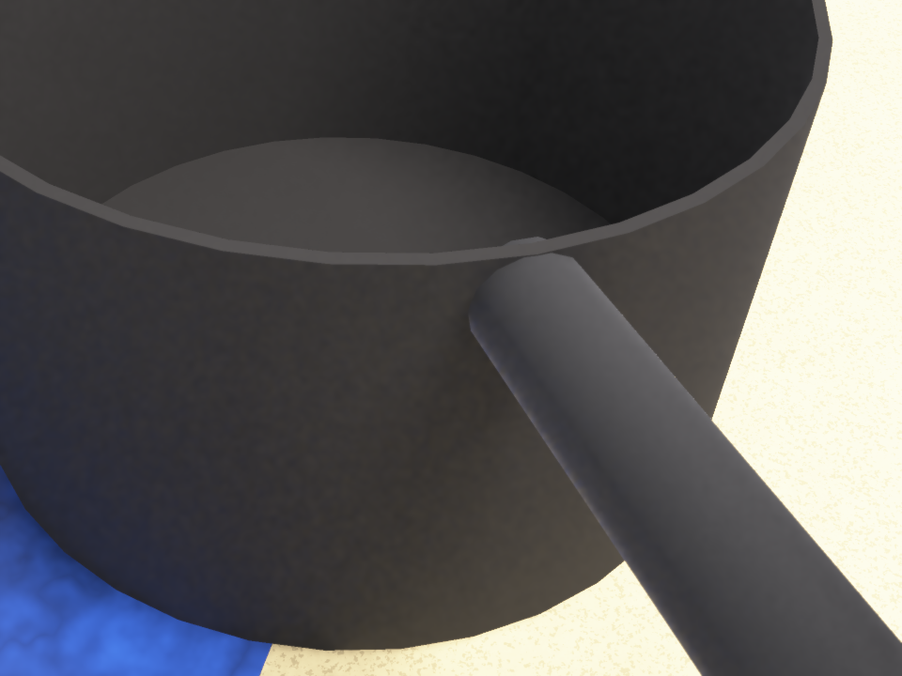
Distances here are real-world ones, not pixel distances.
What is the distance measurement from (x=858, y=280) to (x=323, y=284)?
0.236 metres

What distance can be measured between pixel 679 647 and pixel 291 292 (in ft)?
0.456

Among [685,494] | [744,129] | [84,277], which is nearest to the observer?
[685,494]

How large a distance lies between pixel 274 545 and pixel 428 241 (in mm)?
147

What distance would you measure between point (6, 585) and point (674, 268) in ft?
0.552

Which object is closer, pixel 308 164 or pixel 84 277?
pixel 84 277

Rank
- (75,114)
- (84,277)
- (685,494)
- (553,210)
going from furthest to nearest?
(553,210), (75,114), (84,277), (685,494)

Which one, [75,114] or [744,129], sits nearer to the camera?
[744,129]

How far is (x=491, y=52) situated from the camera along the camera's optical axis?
40.6 cm

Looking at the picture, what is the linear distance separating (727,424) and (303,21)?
0.567 ft

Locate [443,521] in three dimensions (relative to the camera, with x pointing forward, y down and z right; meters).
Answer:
(0.270, 0.037, -0.001)

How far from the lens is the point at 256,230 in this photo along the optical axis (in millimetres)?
396

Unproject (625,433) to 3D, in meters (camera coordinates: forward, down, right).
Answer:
(0.186, 0.013, 0.024)

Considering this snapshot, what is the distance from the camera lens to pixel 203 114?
41.1 centimetres

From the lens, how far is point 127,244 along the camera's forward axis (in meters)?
0.223

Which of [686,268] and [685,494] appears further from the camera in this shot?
[686,268]

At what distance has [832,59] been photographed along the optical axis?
0.500 meters

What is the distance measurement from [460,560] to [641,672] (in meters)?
0.053

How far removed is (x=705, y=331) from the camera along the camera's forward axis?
0.273 metres

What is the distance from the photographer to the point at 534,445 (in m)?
0.261

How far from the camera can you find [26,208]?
23.1 cm

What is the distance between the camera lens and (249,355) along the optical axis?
235mm

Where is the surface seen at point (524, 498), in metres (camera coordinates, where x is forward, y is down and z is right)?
(0.273, 0.032, 0.015)
